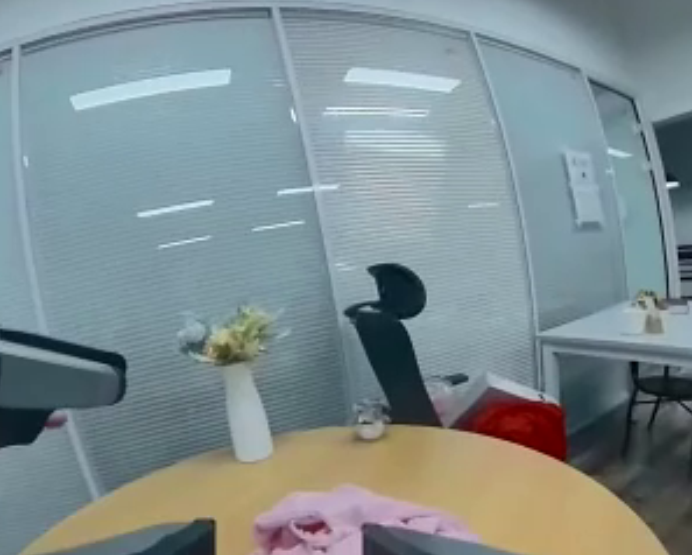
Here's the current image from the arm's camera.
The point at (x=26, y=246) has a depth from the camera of 0.949 meters.
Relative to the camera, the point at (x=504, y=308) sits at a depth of 1.720 meters.
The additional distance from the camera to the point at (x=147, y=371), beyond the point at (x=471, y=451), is 0.456 meters.
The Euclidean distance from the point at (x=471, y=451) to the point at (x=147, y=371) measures 1.056 meters.
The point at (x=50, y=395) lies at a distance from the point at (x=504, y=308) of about 1.845 meters.
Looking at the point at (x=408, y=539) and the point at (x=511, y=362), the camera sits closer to the point at (x=408, y=539).
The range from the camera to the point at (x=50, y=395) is 0.142 meters.
